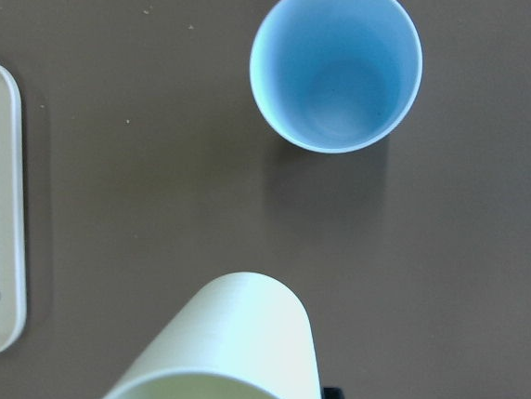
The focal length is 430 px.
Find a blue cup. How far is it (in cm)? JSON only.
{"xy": [336, 55], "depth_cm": 26.4}
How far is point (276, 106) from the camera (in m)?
0.218
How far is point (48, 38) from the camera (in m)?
0.317
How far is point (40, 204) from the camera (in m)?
0.320
